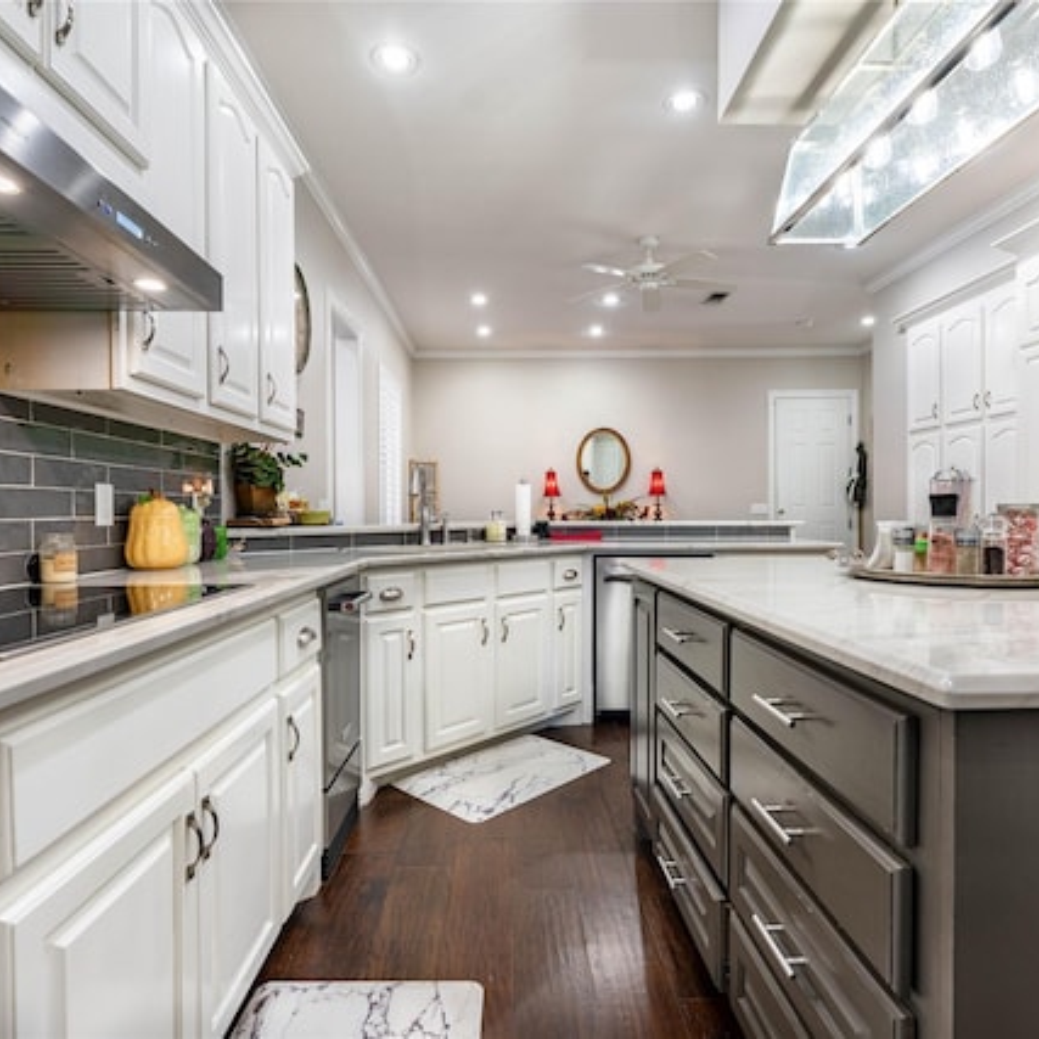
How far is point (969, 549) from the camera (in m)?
1.376
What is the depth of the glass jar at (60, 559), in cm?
151.7
